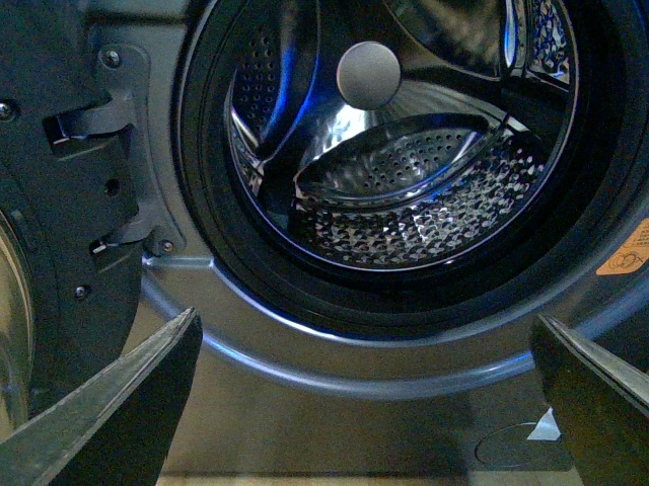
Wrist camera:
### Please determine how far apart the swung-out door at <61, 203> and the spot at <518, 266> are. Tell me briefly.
They're about 15.6 inches apart.

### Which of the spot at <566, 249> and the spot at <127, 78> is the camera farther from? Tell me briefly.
The spot at <566, 249> is farther.

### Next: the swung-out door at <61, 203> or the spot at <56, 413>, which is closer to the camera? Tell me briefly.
the spot at <56, 413>

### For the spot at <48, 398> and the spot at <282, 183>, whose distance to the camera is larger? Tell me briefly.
Farther: the spot at <282, 183>

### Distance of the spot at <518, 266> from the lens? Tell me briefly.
Estimated at 16.1 inches.

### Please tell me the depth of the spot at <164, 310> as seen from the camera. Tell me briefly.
About 14.9 inches from the camera.

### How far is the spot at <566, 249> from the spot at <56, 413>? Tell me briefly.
That's roughly 16.4 inches.

